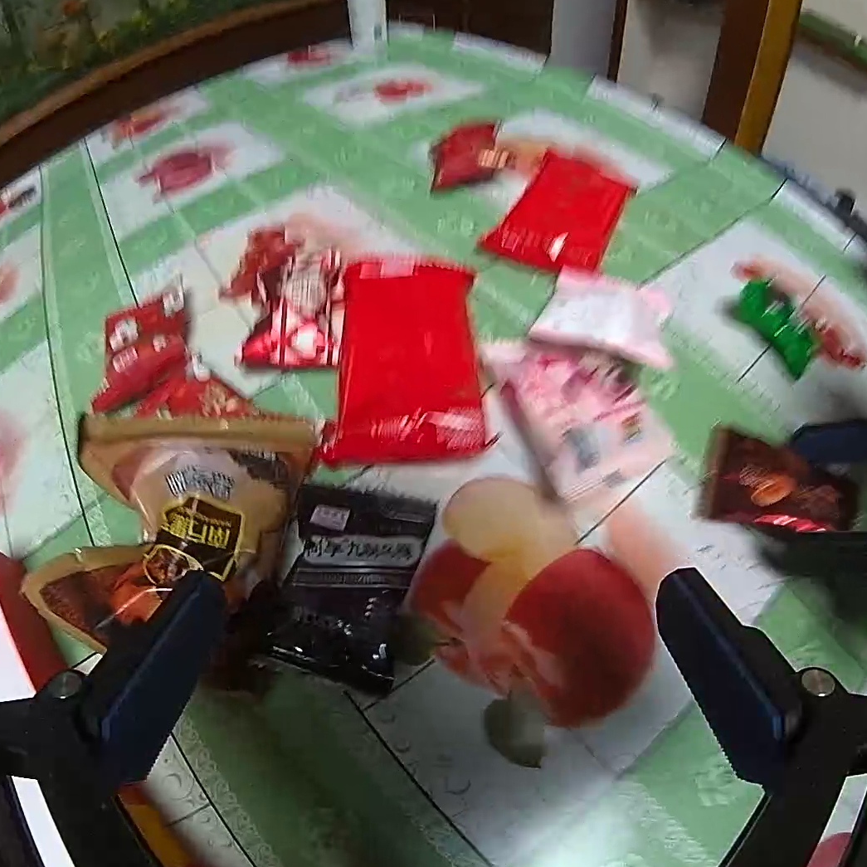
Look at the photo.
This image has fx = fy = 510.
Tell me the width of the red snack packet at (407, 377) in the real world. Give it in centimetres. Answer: 5.1 centimetres
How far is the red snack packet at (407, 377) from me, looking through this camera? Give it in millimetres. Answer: 186 millimetres
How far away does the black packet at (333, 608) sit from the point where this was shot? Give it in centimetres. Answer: 14.3 centimetres
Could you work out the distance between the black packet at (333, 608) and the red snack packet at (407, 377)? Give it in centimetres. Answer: 8.6 centimetres
